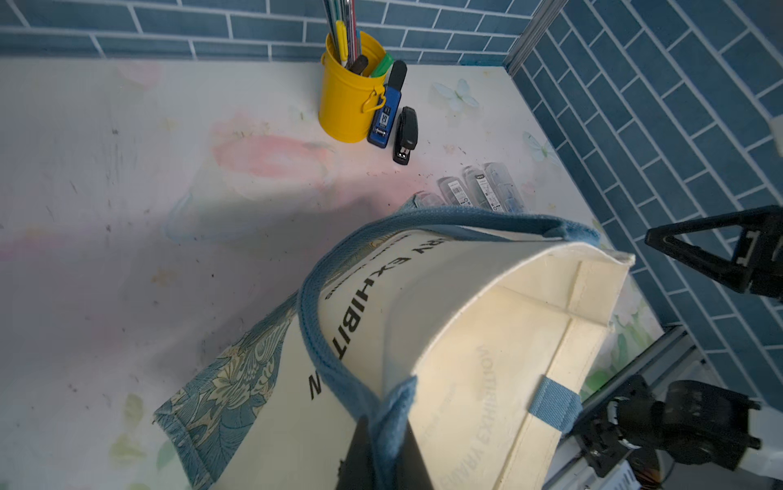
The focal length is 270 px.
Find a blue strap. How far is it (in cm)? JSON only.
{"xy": [556, 405], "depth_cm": 23.4}
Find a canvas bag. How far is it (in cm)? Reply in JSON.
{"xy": [498, 332], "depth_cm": 23.9}
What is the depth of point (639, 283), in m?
0.65
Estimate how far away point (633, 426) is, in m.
0.39
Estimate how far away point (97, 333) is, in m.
0.29
